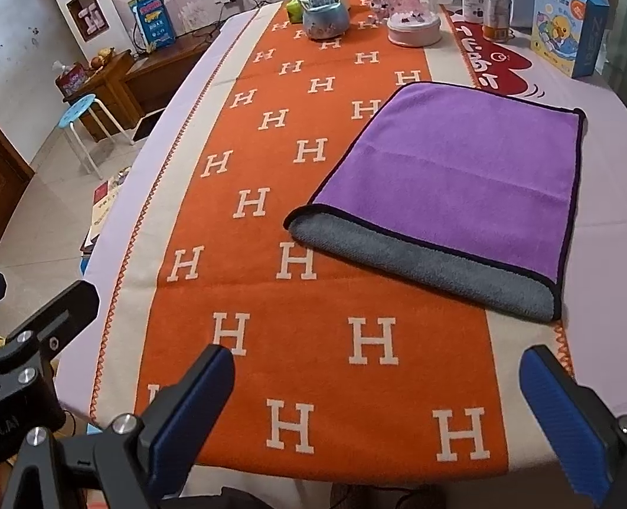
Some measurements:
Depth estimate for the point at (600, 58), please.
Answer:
~58.9 cm
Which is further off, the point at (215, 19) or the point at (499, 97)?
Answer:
the point at (215, 19)
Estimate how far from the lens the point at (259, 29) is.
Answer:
~83.0 cm
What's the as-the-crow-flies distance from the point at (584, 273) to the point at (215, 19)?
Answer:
~267.5 cm
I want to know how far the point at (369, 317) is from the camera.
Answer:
~33.8 cm
